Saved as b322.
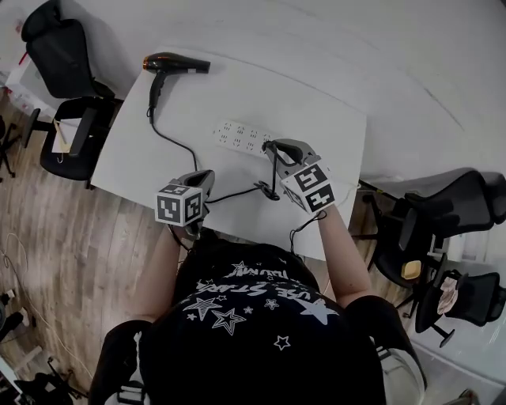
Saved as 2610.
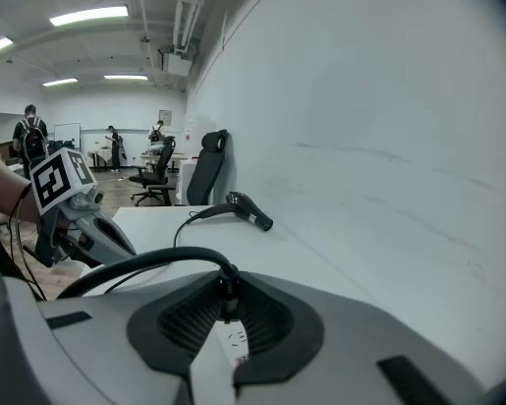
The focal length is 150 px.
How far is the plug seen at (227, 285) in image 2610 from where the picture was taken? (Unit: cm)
9.9
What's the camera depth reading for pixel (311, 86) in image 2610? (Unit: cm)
41.2
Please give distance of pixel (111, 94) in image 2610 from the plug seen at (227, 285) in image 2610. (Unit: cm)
635.4
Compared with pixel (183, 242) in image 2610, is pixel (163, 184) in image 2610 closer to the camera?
no
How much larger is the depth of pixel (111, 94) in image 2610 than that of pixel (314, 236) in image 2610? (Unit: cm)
241.1
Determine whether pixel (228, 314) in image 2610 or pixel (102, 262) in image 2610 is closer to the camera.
pixel (228, 314) in image 2610
